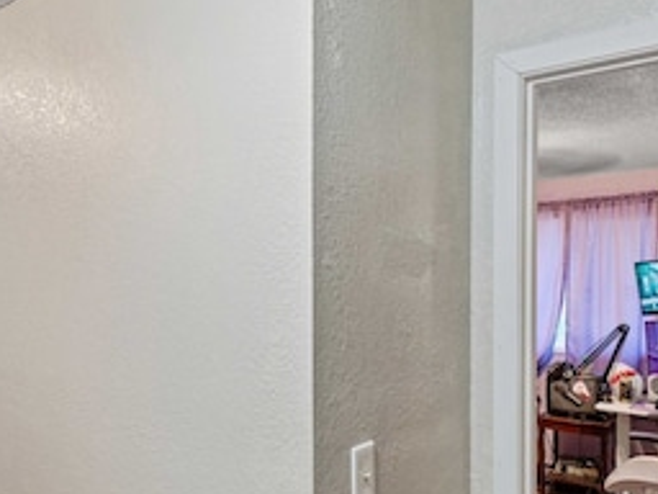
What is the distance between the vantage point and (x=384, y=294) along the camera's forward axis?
132cm

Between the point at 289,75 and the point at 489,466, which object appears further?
the point at 489,466

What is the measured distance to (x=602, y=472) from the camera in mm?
4690

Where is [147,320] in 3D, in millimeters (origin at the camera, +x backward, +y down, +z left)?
(-1356, 161, 402)

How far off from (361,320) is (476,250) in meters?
0.55

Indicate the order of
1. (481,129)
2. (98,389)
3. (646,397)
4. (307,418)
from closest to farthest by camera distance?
(307,418) → (98,389) → (481,129) → (646,397)

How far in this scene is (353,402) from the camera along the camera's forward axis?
3.98 ft

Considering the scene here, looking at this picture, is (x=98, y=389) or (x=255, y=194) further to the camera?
(x=98, y=389)

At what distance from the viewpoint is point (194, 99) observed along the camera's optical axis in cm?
130

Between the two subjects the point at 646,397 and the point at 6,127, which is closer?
the point at 6,127

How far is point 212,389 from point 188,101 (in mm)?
583

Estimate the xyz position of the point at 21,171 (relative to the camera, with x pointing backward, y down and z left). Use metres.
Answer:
(-1.66, -0.21, 0.84)

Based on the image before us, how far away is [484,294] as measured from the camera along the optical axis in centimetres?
168

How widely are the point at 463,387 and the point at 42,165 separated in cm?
121

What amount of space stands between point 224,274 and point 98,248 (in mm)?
409

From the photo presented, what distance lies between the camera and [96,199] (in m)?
1.47

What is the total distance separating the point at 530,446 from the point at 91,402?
3.51 ft

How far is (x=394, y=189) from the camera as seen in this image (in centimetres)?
137

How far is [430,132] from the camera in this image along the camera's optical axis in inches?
59.9

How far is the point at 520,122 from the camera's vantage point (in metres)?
1.66

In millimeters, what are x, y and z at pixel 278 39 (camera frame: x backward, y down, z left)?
(-1175, -367, 101)

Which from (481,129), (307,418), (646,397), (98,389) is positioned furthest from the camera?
(646,397)

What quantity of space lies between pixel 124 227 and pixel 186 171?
0.23 meters
